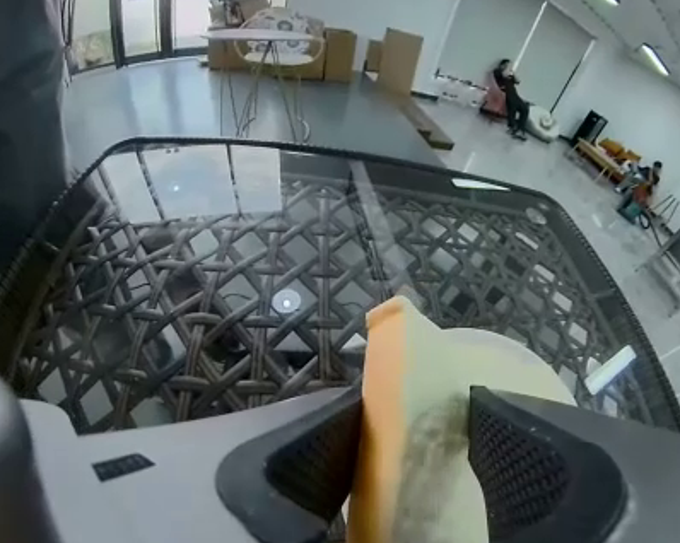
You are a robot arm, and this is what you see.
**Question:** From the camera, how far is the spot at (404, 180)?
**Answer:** Estimated at 28.8 centimetres.

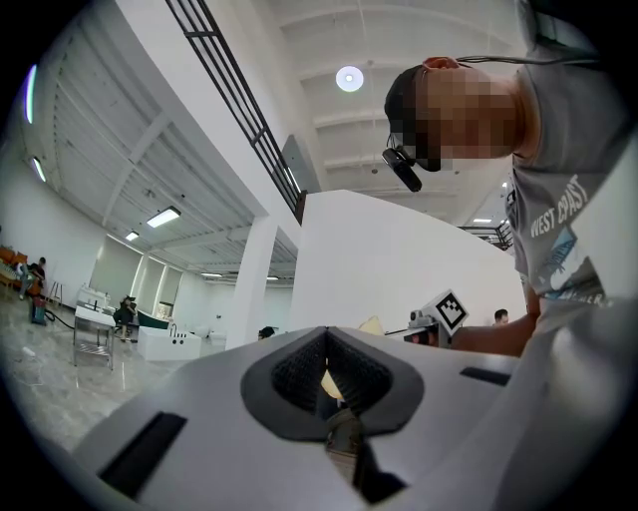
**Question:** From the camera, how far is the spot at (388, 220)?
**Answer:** Estimated at 245.4 centimetres.

